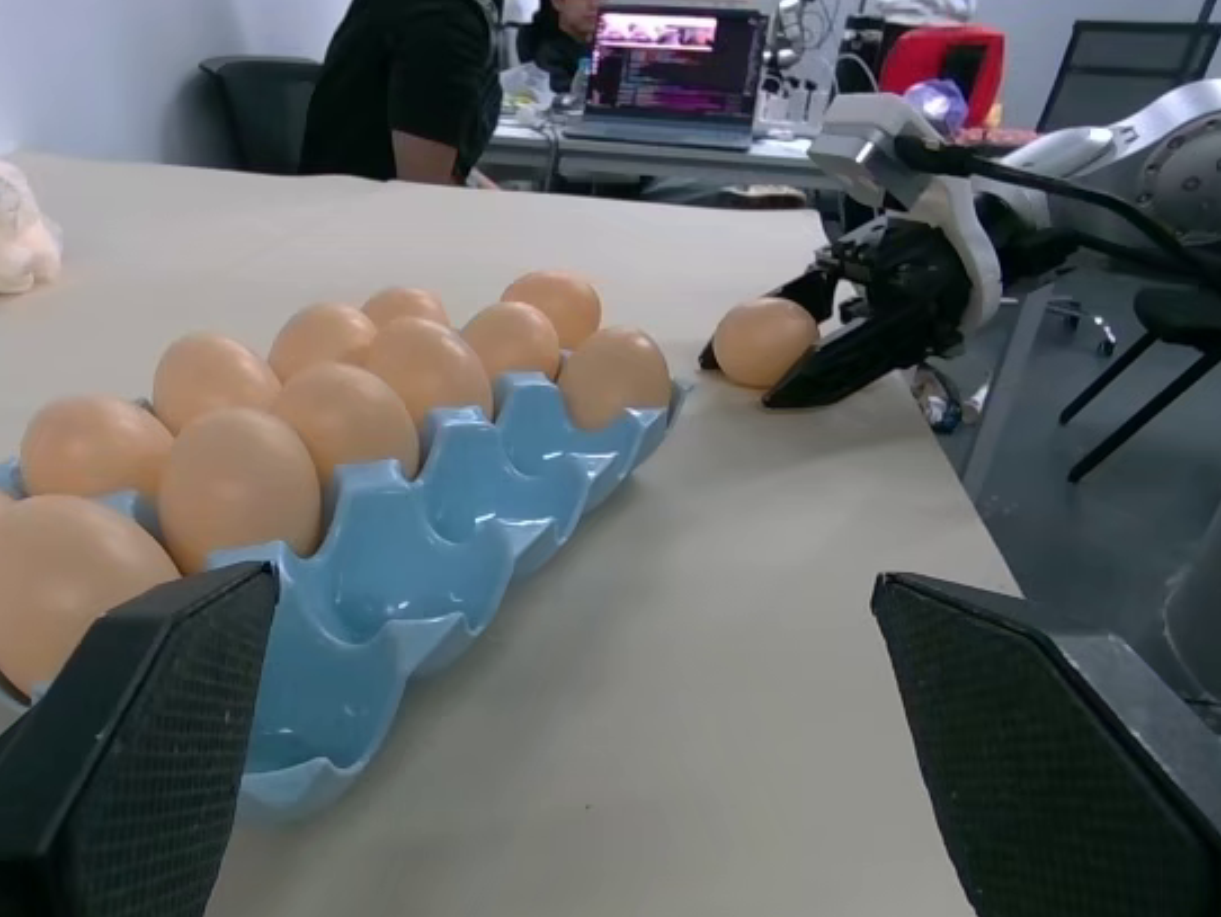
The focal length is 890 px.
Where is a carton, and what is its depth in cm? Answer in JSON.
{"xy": [384, 586], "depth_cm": 21.3}
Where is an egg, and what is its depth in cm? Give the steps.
Location: (764, 341)
Edges: (724, 375), (794, 305)
Span in the image = √((794 - 724)² + (375 - 305)²) = 99 px
True span ≈ 4.2 cm
Distance = focal length · true span / span in the image = 890 · 4.2 / 99 = 37.8 cm
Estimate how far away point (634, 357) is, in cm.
30.0
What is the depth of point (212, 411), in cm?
21.6
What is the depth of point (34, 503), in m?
0.181
